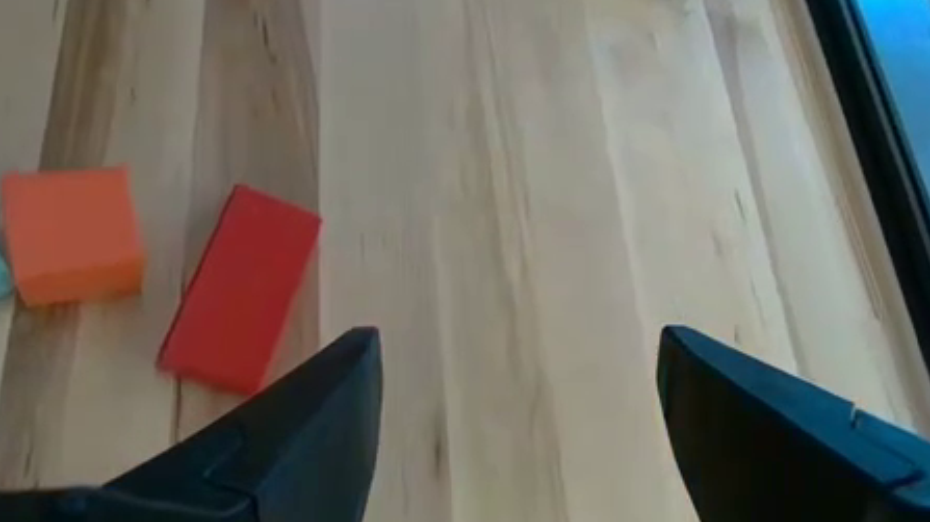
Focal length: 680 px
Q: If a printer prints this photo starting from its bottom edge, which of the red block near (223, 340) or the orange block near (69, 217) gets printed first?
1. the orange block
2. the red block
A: 2
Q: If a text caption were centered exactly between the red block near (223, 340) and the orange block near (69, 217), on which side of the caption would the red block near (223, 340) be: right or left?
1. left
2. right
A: 2
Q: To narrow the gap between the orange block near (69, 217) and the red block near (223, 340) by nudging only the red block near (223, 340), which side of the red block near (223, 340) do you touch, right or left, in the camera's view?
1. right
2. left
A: 1
